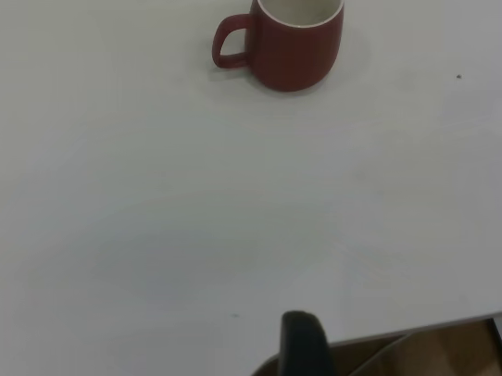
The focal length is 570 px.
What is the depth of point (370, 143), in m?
0.551
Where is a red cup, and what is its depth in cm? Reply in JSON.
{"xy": [293, 29], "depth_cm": 49.8}
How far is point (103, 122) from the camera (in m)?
0.561
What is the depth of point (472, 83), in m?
0.584
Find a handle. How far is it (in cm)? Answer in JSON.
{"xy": [231, 24], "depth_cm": 52.7}
